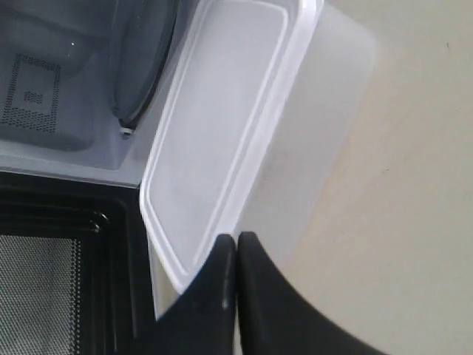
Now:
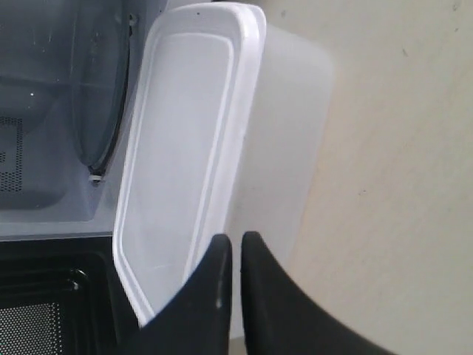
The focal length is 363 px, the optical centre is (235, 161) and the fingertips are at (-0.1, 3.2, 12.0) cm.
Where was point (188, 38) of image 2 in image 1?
[243, 4]
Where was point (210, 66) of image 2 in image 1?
[262, 33]
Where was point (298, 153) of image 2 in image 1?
[331, 127]
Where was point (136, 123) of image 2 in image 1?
[177, 79]
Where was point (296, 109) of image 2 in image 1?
[336, 84]
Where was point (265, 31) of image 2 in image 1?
[322, 5]
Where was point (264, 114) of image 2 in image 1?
[307, 84]
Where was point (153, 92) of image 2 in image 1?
[199, 50]
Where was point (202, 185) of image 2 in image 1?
[238, 143]
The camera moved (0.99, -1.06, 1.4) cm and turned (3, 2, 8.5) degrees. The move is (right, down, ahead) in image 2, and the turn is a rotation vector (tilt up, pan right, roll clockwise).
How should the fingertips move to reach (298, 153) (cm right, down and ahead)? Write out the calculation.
Same point in image 1: (331, 127)
Lens distortion: small
Corrected for the turn = (331, 127) rotated by (-3, -2, -8.5) degrees = (313, 134)
Shift in y = 134 - 153 = -19 px
Pixels from centre = 134 - 161 = -27 px
Depth = (focal length * move down - pixels from centre * move ahead) / shift = (363 * (-1.06) - (-27) * 1.4) / (-19) = (-384.78 - (-37.8)) / (-19) = -346.98 / (-19) = 18.3 cm
Right of the camera = (x - centre x) * depth / focal length = (298 - 235) * 18.3 / 363 = 3.2 cm
Down from the camera = (y - centre y) * depth / focal length = (153 - 161) * 18.3 / 363 = -0.4 cm
Offset = (right, down, depth) - fingertips = (3.2, -0.4, 18.3) - (-0.1, 3.2, 12.0) = (3.3, -3.6, 6.3) cm
Between the fingers? no
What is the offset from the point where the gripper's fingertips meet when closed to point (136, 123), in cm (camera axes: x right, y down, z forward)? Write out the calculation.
Same point in image 1: (177, 79)
Lens distortion: small
Corrected for the turn = (177, 79) rotated by (-3, -2, -8.5) degrees = (155, 109)
Shift in x = 155 - 136 = 19 px
Pixels from centre = 155 - 235 = -80 px
Depth = (focal length * move right - pixels from centre * move ahead) / shift = (363 * 0.99 - (-80) * 1.4) / 19 = (359.37 - (-112)) / 19 = 471.37 / 19 = 24.8 cm
Right of the camera = (x - centre x) * depth / focal length = (136 - 235) * 24.8 / 363 = -6.8 cm
Down from the camera = (y - centre y) * depth / focal length = (123 - 161) * 24.8 / 363 = -2.6 cm
Offset = (right, down, depth) - fingertips = (-6.8, -2.6, 24.8) - (-0.1, 3.2, 12.0) = (-6.7, -5.8, 12.8) cm
Between the fingers? no
